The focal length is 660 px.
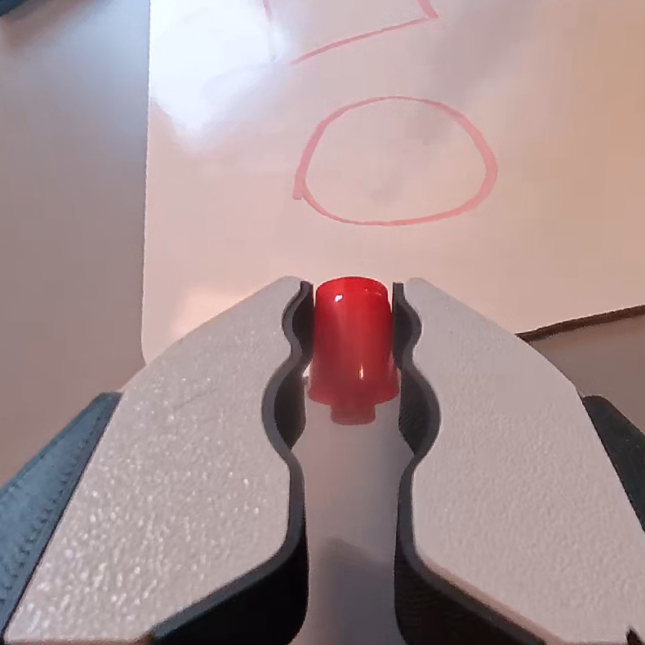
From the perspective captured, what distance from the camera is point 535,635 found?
6.3 cm

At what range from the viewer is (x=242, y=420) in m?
0.091

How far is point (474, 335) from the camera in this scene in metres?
0.107

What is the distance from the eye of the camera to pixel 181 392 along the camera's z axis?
97mm

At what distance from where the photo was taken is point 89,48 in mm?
255

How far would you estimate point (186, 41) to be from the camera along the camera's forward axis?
237 millimetres
